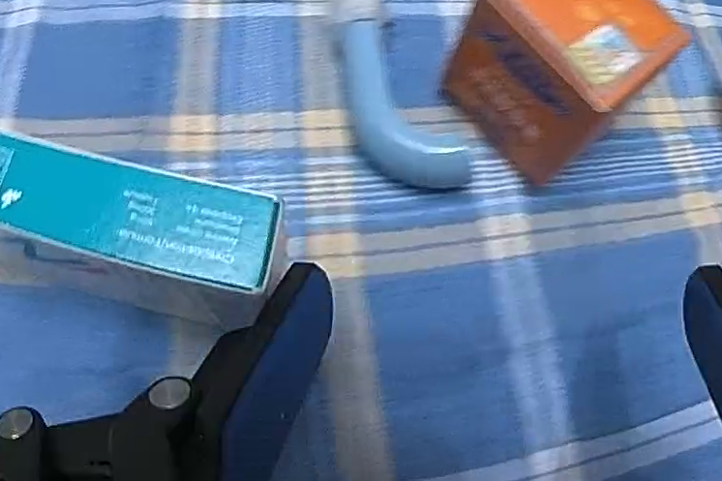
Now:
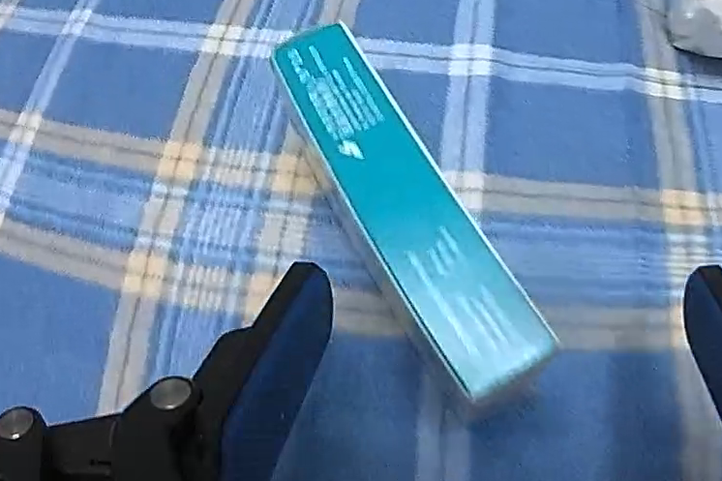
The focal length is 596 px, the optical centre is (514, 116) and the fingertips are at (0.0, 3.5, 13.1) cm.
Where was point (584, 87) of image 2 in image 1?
[121, 20]
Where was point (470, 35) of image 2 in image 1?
out of view
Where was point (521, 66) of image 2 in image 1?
[68, 8]
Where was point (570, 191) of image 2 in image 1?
[79, 127]
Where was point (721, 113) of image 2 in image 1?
[263, 27]
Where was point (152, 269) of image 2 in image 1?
out of view
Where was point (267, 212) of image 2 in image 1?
out of view
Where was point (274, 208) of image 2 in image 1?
out of view
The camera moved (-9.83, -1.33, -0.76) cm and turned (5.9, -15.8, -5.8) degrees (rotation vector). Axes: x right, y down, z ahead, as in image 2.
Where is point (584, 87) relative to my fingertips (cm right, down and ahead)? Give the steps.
Match in image 1: (121, 20)
Lens distortion: too large to triangulate
Depth ≈ 19.5 cm
Right of the camera = (x − centre x) × depth / focal length = (584 − 514) × 19.5 / 596 = 2.3 cm
Down from the camera = (y − centre y) × depth / focal length = (87 − 116) × 19.5 / 596 = -0.9 cm
From the fingertips = (right, down, depth) − fingertips = (2.3, -0.9, 19.5) − (0.0, 3.5, 13.1) = (2.3, -4.4, 6.4) cm
Is that point where the fingertips would close? no
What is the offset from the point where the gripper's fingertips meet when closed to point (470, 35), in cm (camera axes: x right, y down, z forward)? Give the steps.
Match in image 1: out of view, so can't triangulate
Depth ≈ 20.2 cm
Right of the camera = (x − centre x) × depth / focal length = (470 − 514) × 20.2 / 596 = -1.5 cm
Down from the camera = (y − centre y) × depth / focal length = (35 − 116) × 20.2 / 596 = -2.7 cm
From the fingertips = (right, down, depth) − fingertips = (-1.5, -2.7, 20.2) − (0.0, 3.5, 13.1) = (-1.5, -6.2, 7.1) cm
Is that point where the fingertips would close? no
